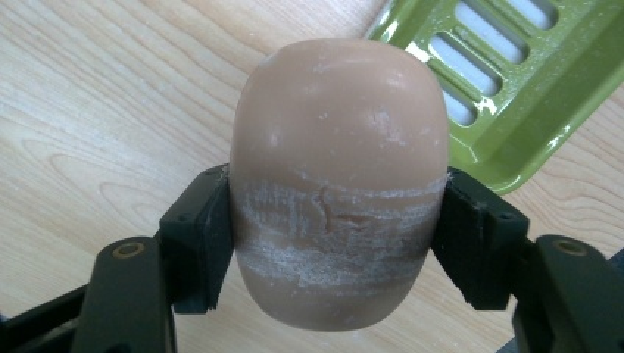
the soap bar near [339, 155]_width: 5.5 centimeters
